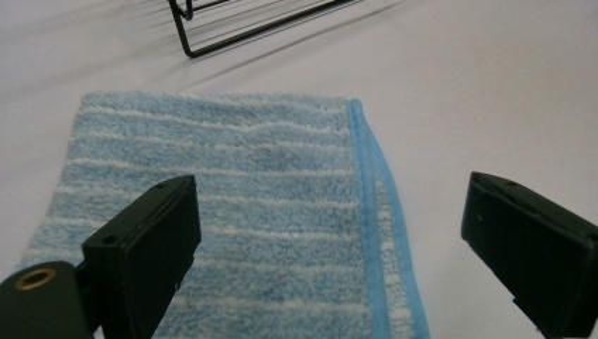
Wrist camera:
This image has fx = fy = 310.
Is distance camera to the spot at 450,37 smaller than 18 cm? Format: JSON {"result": false}
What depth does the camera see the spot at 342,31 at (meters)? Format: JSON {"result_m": 0.247}
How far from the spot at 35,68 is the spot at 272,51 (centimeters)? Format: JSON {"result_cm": 15.7}
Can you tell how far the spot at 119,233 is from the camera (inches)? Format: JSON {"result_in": 2.5}
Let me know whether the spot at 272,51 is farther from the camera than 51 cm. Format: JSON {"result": false}
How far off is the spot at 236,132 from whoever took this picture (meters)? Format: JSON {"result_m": 0.177}
